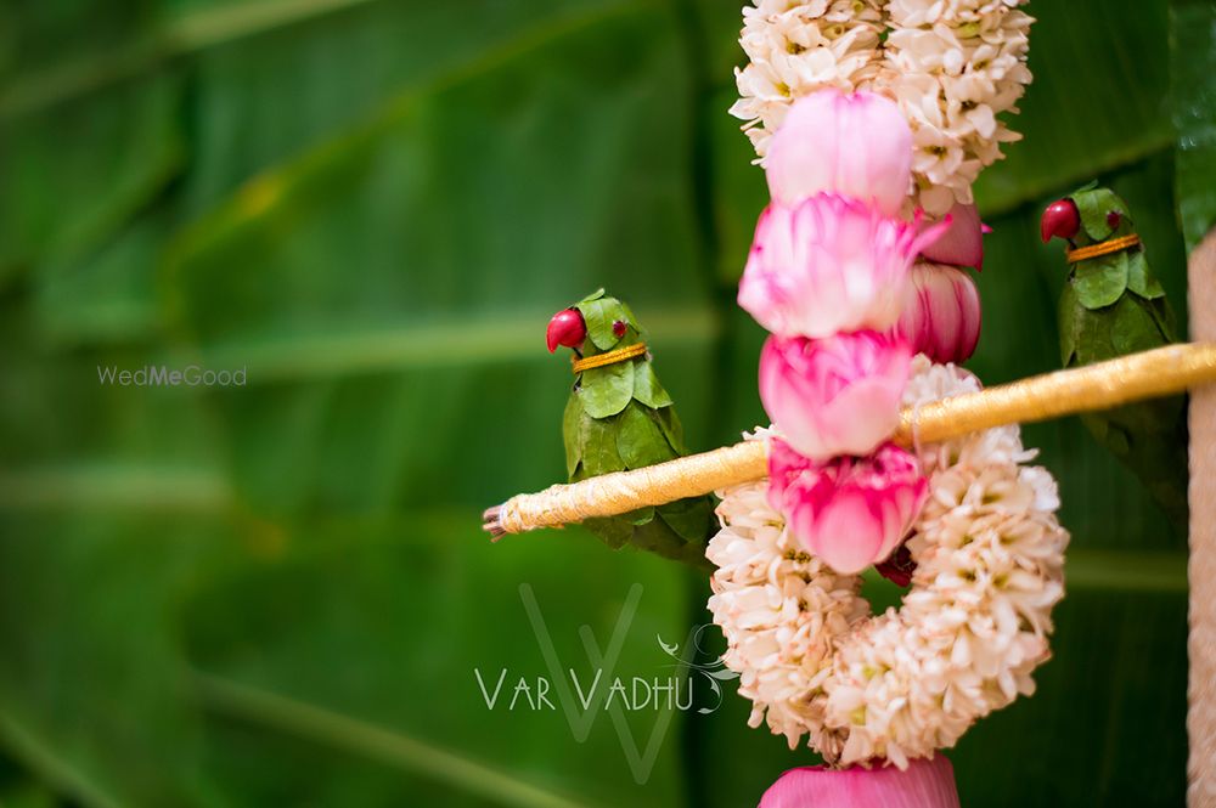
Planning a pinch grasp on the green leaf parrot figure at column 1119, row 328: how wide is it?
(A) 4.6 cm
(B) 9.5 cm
A
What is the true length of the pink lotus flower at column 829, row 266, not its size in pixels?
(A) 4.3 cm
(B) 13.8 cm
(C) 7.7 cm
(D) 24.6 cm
C
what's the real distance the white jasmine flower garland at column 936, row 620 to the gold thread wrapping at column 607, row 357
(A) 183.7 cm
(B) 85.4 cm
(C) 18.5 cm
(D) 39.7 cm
C
